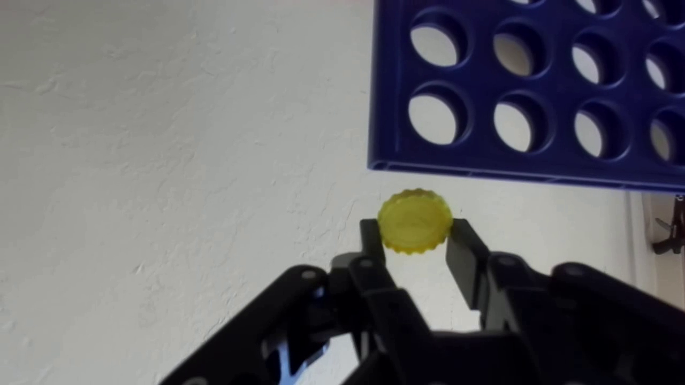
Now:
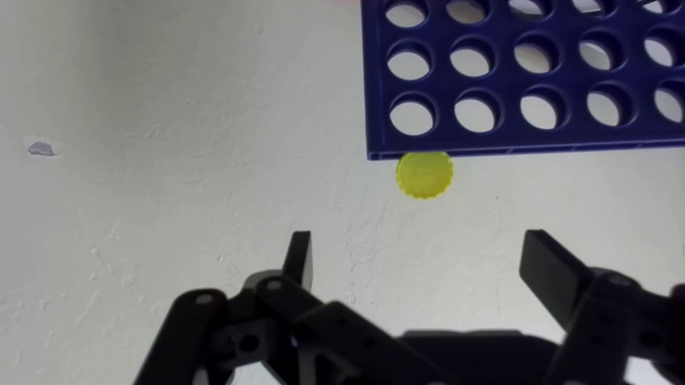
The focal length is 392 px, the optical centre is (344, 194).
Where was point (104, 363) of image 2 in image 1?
out of view
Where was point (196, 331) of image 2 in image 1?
on the gripper
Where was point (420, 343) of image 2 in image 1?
on the gripper
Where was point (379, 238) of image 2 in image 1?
[340, 249]
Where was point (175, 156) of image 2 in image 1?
[84, 124]
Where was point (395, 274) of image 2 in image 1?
hidden
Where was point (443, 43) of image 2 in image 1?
[486, 22]
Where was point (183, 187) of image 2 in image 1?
[92, 169]
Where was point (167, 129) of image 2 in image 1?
[74, 84]
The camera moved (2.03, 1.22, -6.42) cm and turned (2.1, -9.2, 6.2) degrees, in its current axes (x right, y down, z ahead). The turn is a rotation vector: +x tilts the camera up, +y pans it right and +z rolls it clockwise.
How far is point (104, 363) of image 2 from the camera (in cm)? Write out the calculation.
In image 1: out of view, so can't triangulate
Depth: about 24.8 cm
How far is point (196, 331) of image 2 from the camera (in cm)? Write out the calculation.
In image 1: it moves with the camera, so can't triangulate
Depth: about 9.3 cm
